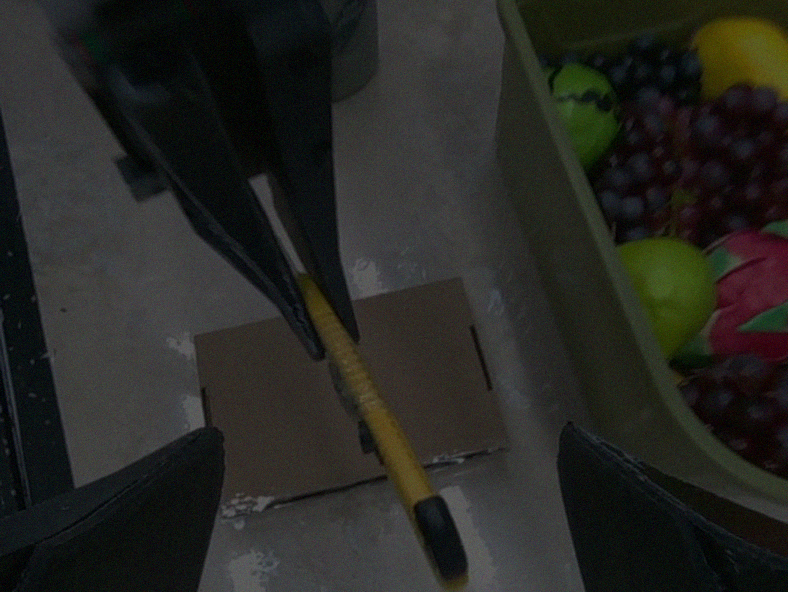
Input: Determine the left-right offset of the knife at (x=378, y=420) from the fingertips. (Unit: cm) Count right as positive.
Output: -0.4
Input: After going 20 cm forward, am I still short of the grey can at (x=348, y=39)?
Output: yes
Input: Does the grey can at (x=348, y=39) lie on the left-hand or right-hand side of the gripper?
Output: left
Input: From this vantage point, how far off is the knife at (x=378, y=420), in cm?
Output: 18.4
